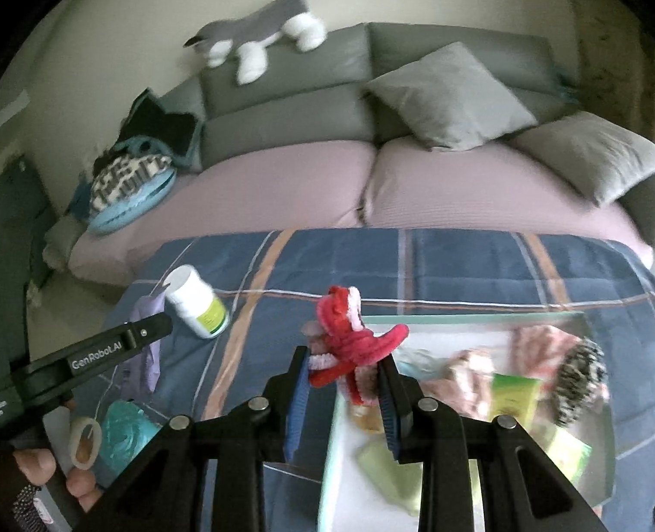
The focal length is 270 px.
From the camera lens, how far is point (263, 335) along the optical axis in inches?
12.62

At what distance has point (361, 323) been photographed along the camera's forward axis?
113 millimetres

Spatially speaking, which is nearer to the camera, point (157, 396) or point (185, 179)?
point (157, 396)

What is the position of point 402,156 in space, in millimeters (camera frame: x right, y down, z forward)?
(197, -299, 655)

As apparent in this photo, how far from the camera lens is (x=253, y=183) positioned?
70.0cm

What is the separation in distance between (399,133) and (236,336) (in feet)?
2.751

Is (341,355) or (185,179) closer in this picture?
(341,355)

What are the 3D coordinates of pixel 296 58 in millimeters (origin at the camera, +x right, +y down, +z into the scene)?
(-130, -816, 801)

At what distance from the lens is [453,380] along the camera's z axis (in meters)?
0.180

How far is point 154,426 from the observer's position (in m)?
0.191

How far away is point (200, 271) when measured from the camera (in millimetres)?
446

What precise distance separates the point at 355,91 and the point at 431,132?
0.376 metres

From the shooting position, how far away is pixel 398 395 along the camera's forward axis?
0.249 feet

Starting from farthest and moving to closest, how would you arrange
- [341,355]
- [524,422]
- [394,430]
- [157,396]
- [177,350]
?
[177,350] → [157,396] → [524,422] → [341,355] → [394,430]

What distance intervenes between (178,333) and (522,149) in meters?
0.940

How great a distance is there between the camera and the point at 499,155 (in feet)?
1.826

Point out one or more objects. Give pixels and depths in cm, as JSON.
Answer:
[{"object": "white bottle", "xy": [197, 304], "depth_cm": 30.0}, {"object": "box", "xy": [331, 476], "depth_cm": 17.1}]

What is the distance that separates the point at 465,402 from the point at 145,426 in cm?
29.1
